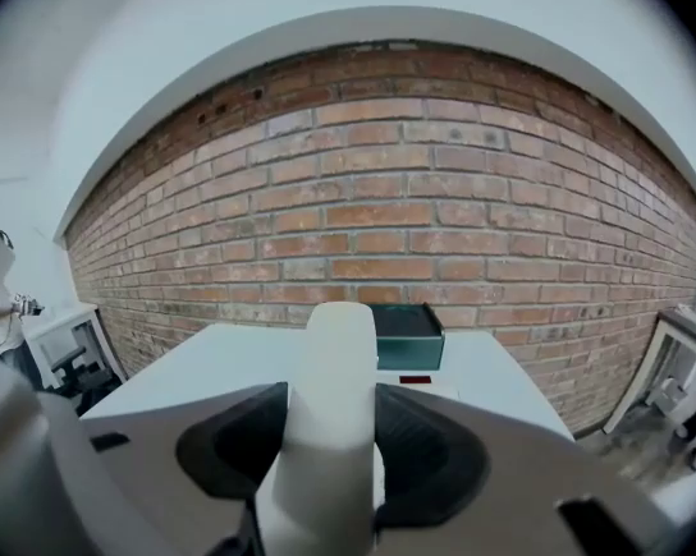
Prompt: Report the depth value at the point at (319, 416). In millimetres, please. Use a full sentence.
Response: The point at (319, 416) lies at roughly 78 millimetres from the camera.

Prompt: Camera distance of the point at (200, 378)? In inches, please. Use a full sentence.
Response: The camera sees the point at (200, 378) at a depth of 11.7 inches.

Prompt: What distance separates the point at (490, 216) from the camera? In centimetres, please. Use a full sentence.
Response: In camera coordinates, the point at (490, 216) has a depth of 38.0 centimetres.

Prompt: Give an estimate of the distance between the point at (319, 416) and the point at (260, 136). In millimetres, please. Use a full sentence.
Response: The 3D distance between the point at (319, 416) and the point at (260, 136) comes to 564 millimetres.

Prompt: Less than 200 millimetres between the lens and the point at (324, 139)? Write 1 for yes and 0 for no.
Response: 0

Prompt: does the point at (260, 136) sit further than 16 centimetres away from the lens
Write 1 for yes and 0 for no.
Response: 1

